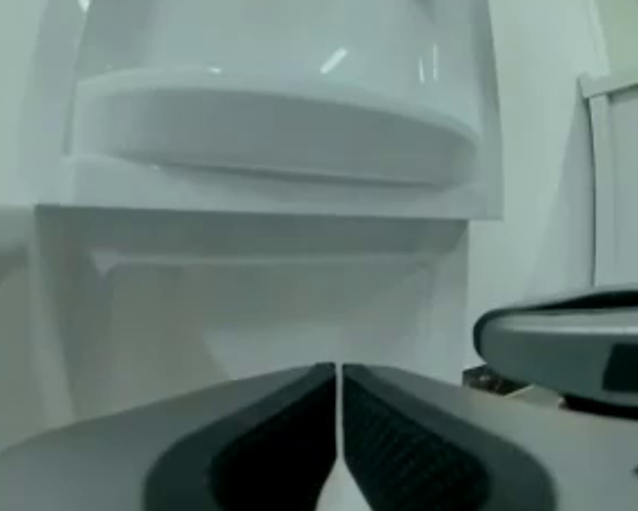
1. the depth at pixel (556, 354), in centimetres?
About 10.1 centimetres.
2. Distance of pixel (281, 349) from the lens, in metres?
About 0.347 metres.
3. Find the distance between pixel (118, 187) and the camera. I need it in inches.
About 5.3 inches.
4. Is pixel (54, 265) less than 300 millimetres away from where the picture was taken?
Yes.
